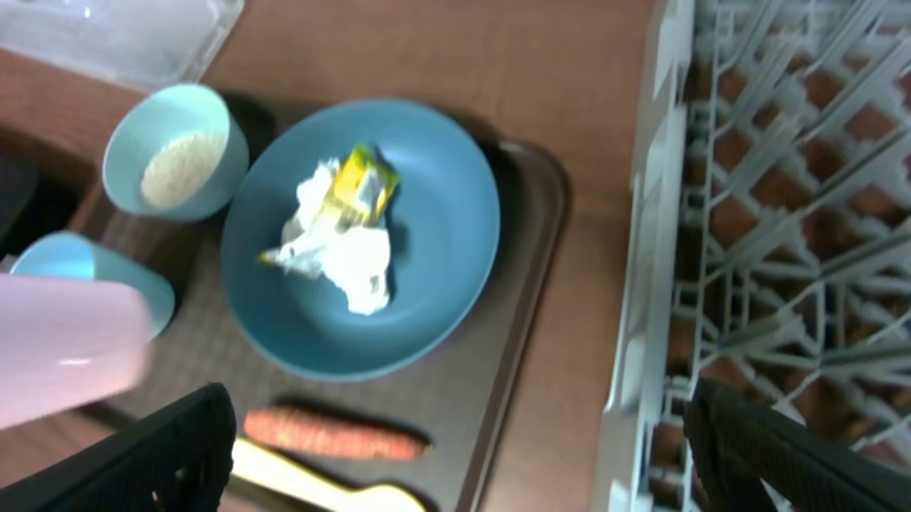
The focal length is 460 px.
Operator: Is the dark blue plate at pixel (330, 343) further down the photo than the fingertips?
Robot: no
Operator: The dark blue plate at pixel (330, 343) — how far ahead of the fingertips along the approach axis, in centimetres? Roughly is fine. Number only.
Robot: 20
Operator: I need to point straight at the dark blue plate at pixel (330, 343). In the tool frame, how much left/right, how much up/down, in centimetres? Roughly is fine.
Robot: left 9, down 12
